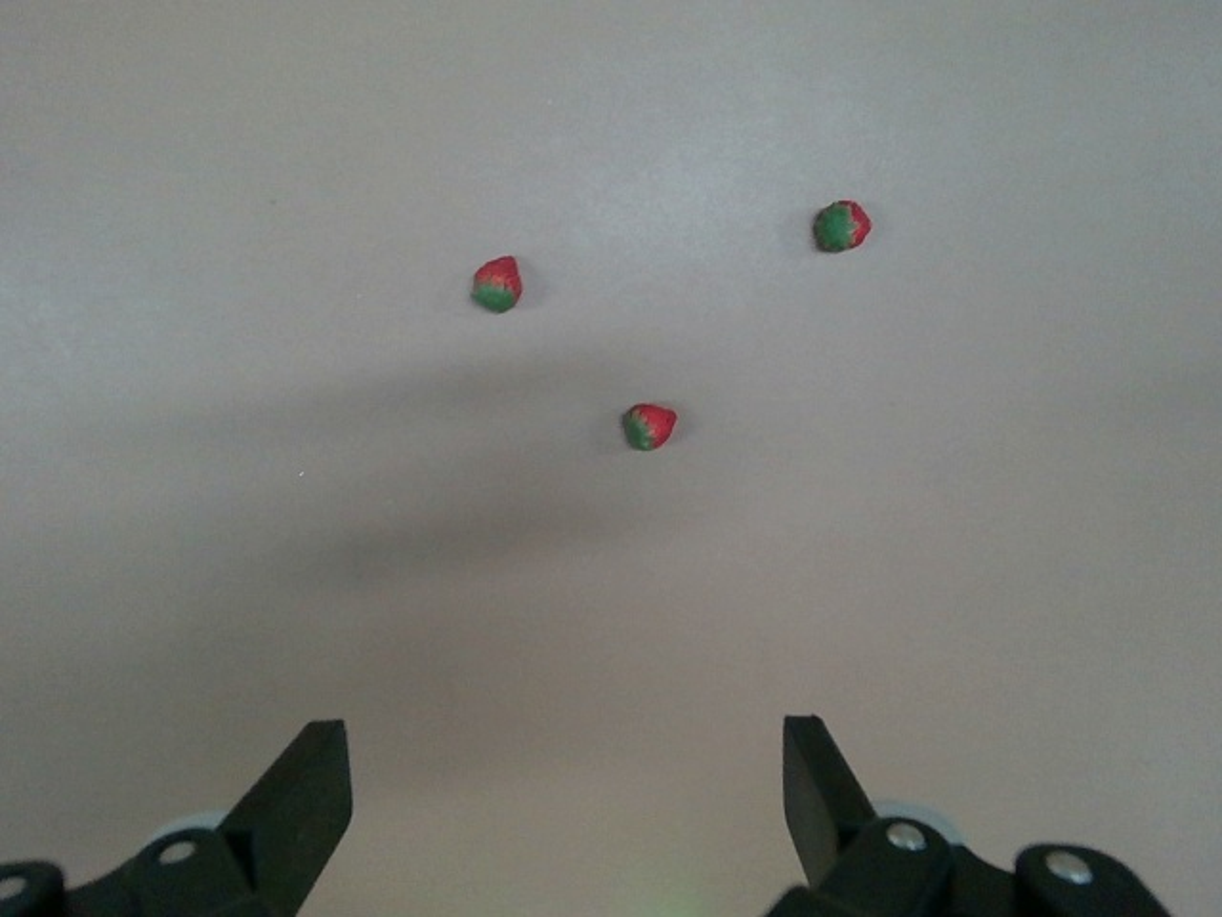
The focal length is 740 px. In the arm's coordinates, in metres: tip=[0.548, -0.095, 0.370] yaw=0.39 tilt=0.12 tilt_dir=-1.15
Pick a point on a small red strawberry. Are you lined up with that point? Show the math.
Small red strawberry: pixel (646, 421)
Where the gripper would land: (593, 424)
Error right in the image ≈ 0.037 m
Error up in the image ≈ 0.005 m
Image right, in the arm's axes = (cos(yaw), sin(yaw)) = (cos(0.39), sin(0.39)) = (0.925, 0.380)
Image up, in the arm's axes = (-sin(yaw), cos(yaw)) = (-0.380, 0.925)
Move = error right * image right + error up * image up = 0.037 * (0.925, 0.380) + 0.005 * (-0.380, 0.925) = (0.032, 0.019) m
Target = tip + move = (0.548, -0.095) + (0.032, 0.019) = (0.580, -0.076) m
Length of the move = sqrt(0.032^2 + 0.019^2) = 0.037 m
Lined up (within 0.02 m)? 0.037 >= 0.02, so no
